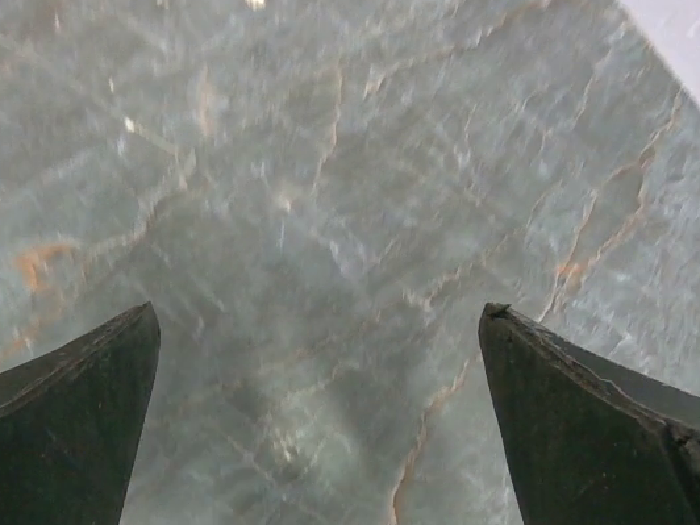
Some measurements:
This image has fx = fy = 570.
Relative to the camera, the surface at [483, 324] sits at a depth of 15.7cm.
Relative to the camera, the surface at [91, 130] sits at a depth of 18.6cm.
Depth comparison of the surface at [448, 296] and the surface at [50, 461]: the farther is the surface at [448, 296].
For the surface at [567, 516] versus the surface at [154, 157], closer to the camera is the surface at [567, 516].
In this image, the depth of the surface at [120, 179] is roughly 18.4cm.
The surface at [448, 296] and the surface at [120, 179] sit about 11.7cm from each other.
